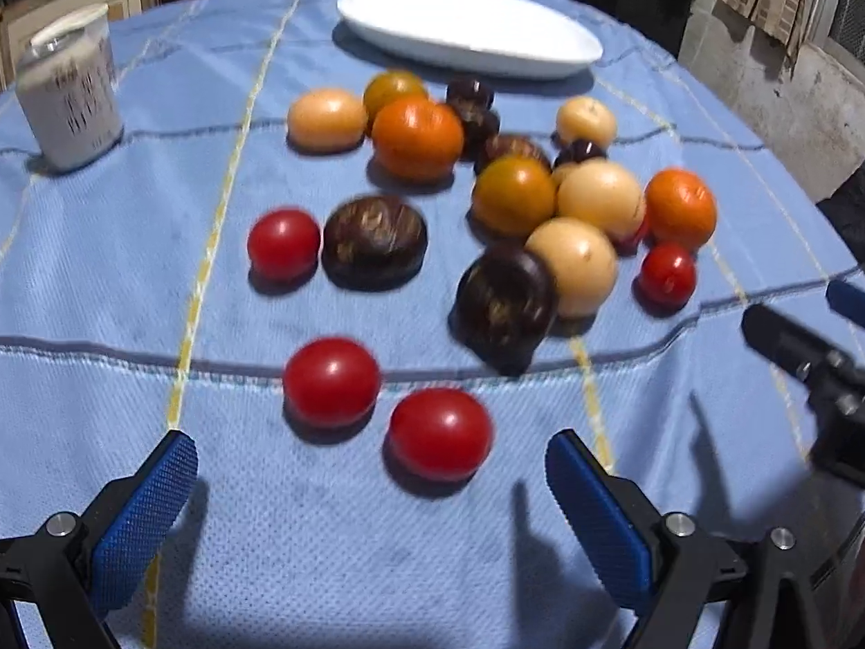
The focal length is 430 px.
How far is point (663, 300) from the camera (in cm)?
16.5
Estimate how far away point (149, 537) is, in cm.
7.7
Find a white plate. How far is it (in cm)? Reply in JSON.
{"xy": [466, 28], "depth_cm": 36.1}
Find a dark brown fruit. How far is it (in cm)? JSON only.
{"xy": [374, 240], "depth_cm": 16.5}
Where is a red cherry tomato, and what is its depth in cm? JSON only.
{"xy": [439, 430], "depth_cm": 11.6}
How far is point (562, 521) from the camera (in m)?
0.122
